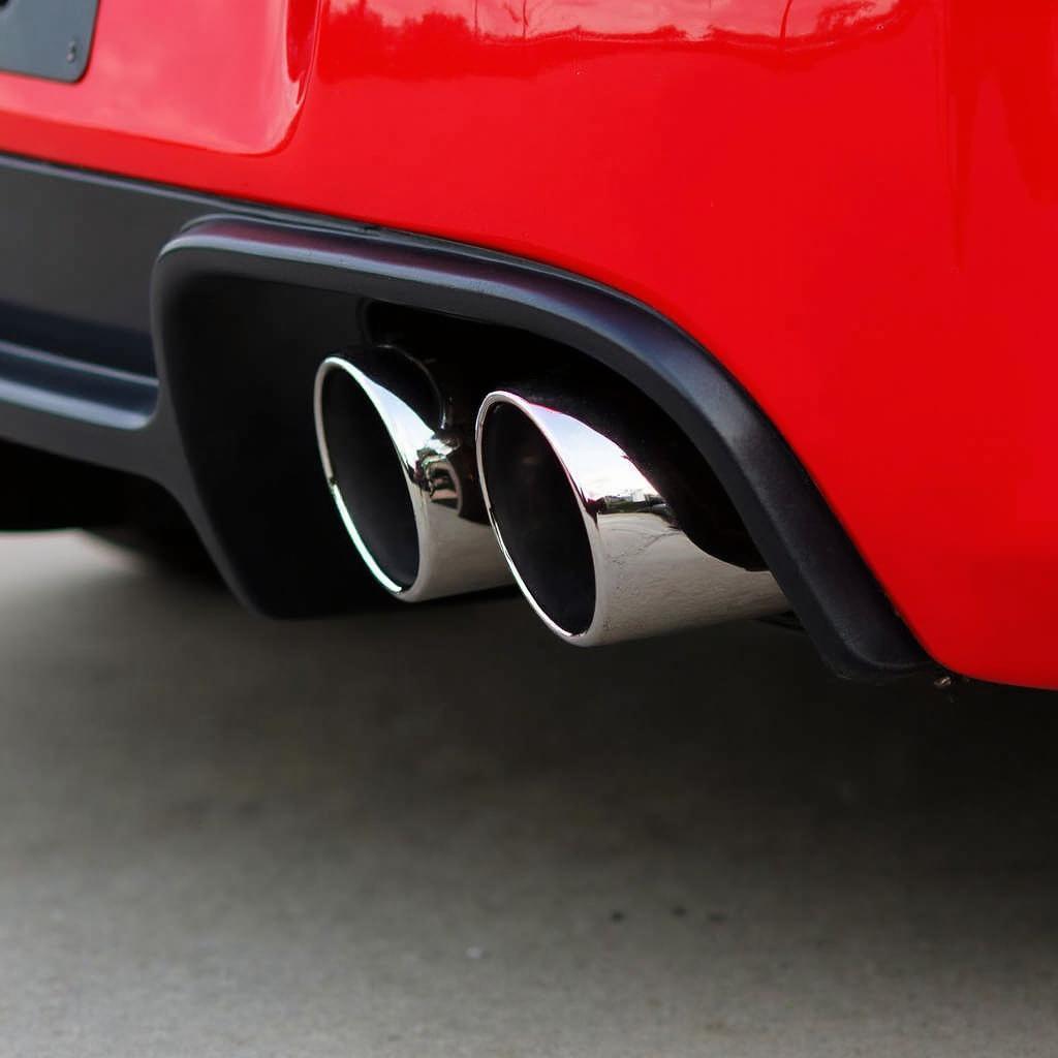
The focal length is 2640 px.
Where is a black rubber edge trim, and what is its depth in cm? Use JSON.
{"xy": [628, 353], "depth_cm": 86.4}
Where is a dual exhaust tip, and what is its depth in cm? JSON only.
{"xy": [530, 500], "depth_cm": 92.9}
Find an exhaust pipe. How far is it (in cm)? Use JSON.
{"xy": [613, 519], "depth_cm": 87.4}
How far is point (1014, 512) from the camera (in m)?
0.824
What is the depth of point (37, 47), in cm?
101.2
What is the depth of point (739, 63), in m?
0.820
